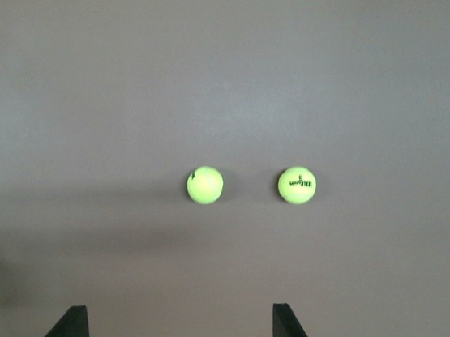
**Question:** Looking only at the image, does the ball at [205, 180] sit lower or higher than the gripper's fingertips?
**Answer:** In the image, the ball at [205, 180] appears higher than the gripper's fingertips.

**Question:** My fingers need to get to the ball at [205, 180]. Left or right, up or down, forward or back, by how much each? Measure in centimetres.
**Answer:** 2.2 cm to the right, 4.1 cm up and 40.2 cm forward, relative to the hand.

